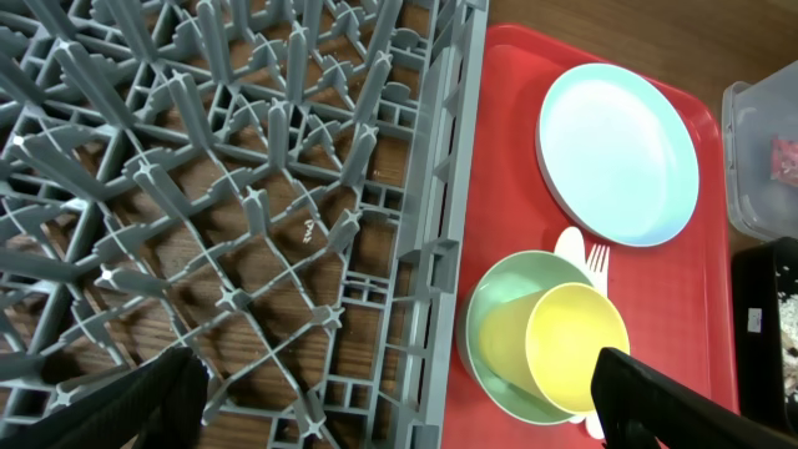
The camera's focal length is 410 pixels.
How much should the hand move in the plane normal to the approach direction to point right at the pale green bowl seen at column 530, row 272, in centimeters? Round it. 10cm right; 10cm down.
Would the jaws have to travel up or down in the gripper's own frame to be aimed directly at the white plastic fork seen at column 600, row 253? Down.
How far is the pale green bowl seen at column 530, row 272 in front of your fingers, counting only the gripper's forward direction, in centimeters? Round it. 19cm.
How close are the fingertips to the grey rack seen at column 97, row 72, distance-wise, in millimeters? 237mm.
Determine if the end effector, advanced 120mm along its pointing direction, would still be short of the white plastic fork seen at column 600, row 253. Yes.
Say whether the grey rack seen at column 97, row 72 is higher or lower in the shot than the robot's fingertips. Higher.
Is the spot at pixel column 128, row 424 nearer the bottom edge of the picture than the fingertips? Yes.
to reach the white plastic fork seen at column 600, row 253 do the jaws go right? Yes.
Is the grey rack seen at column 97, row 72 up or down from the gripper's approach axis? Up.
